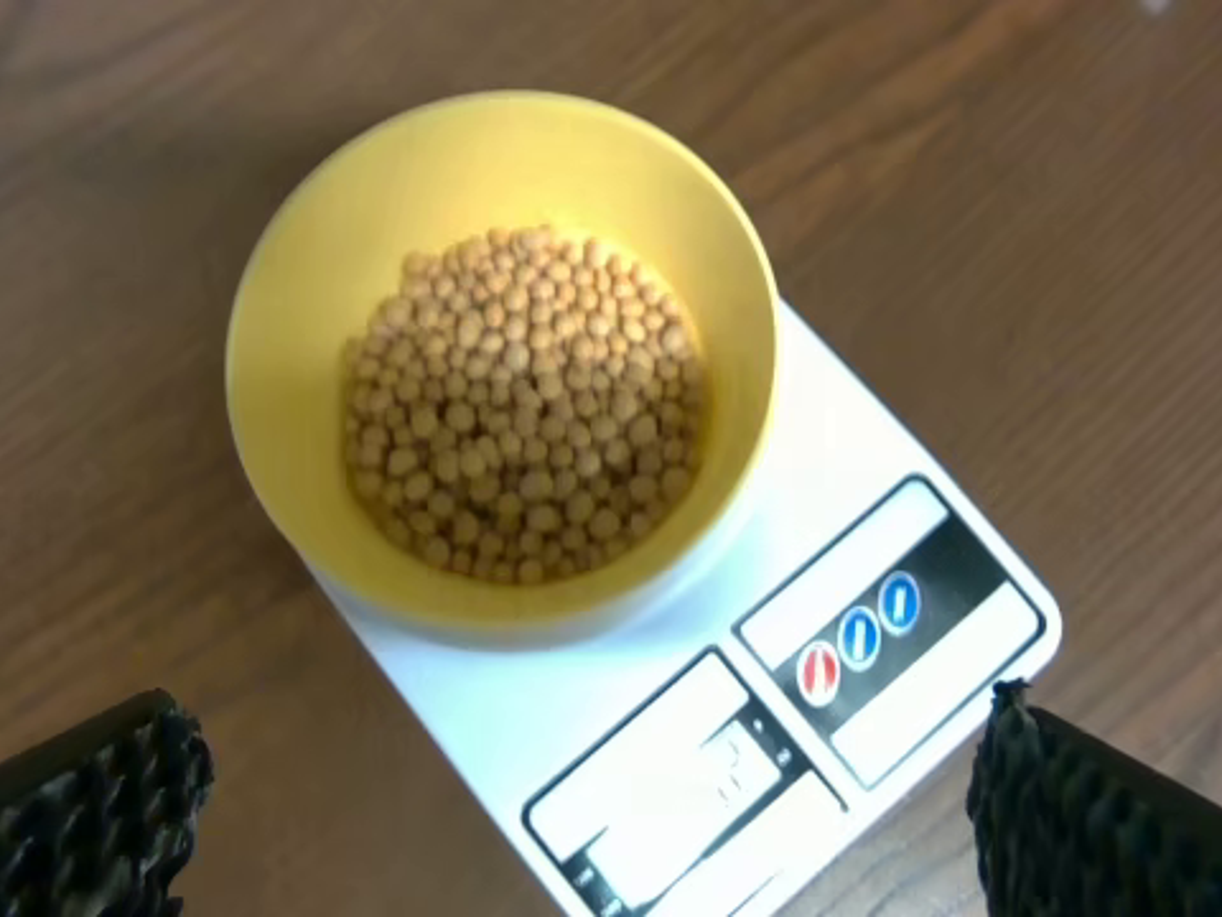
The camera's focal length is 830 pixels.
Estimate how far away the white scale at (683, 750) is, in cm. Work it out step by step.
Real span ≈ 15.3 cm
Edge pixels: (476, 797), (934, 461)
Span in pixels = √((934 − 476)² + (797 − 461)²) = 568 px
Distance = focal length × real span ÷ span in pixels = 830 × 15.3 ÷ 568 = 22.4 cm
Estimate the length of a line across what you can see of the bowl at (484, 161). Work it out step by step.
Real span ≈ 11.8 cm
Edge pixels: (227, 361), (775, 361)
Span in pixels = 775 − 227 = 548 px
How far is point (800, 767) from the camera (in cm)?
21.6
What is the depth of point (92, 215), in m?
0.287
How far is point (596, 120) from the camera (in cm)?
18.8
